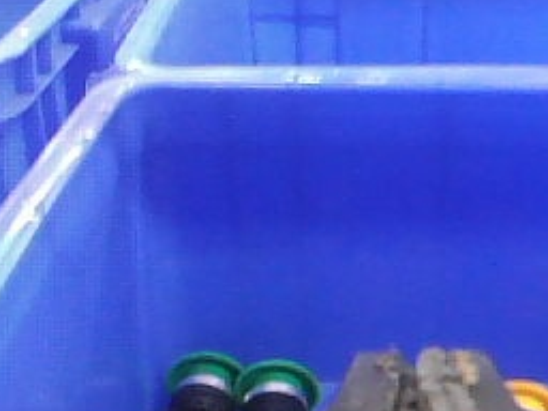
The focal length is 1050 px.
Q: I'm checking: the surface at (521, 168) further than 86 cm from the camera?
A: No.
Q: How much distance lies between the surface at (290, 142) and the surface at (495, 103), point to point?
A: Estimated: 9.0 cm.
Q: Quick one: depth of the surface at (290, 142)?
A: Roughly 45.4 cm.
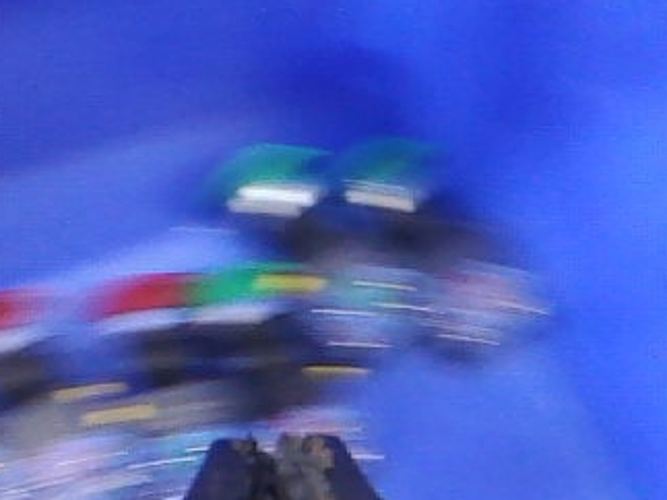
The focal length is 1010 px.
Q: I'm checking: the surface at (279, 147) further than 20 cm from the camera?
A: Yes.
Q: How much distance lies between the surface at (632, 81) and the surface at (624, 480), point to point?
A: Estimated: 14.6 cm.
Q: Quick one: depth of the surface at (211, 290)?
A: Roughly 33.5 cm.
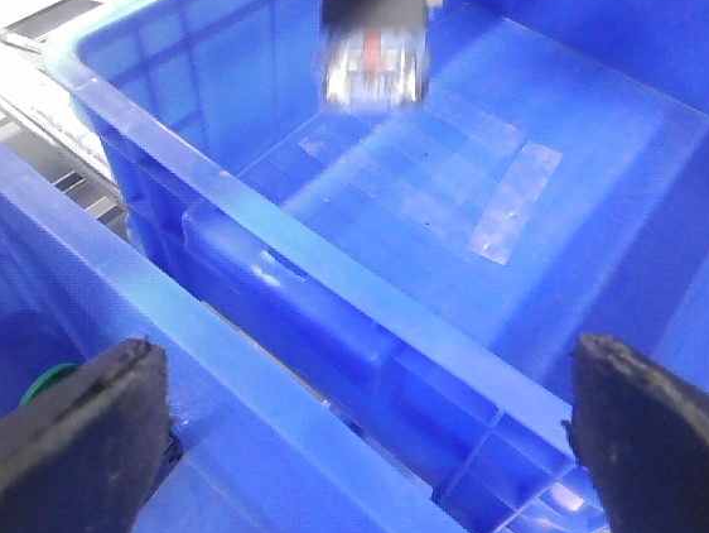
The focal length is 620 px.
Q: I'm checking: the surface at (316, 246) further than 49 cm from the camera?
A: No.
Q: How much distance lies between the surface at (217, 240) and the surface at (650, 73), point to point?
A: Estimated: 46.0 cm.
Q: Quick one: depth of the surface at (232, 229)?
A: Roughly 24.5 cm.
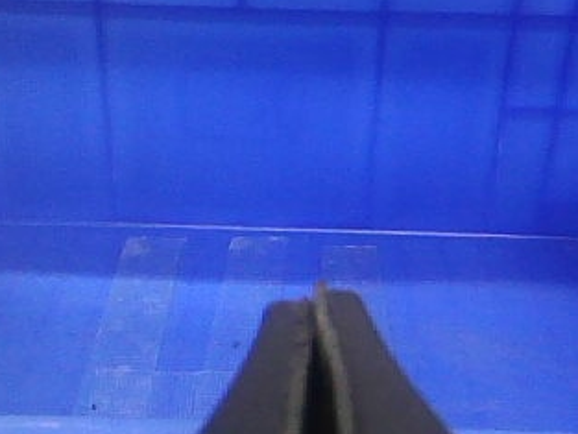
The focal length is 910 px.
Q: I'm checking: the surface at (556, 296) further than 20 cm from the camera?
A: Yes.
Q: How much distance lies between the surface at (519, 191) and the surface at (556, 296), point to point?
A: Estimated: 5.8 cm.
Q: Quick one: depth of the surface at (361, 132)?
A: Roughly 46.7 cm.
